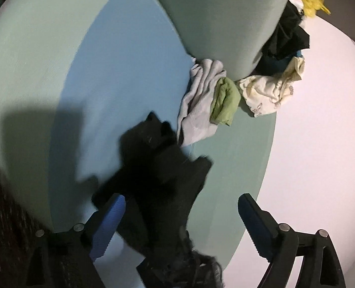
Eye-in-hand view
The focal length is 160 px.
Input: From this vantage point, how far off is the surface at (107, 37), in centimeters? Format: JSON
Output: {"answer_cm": 11.9}
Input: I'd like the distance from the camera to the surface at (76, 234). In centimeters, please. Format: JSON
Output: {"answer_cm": 5.7}
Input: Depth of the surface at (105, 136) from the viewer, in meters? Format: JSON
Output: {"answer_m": 0.160}
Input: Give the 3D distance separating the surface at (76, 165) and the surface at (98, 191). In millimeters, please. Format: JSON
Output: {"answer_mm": 49}
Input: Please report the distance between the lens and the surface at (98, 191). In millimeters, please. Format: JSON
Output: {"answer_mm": 161}
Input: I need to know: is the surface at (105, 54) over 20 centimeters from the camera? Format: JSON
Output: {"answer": false}
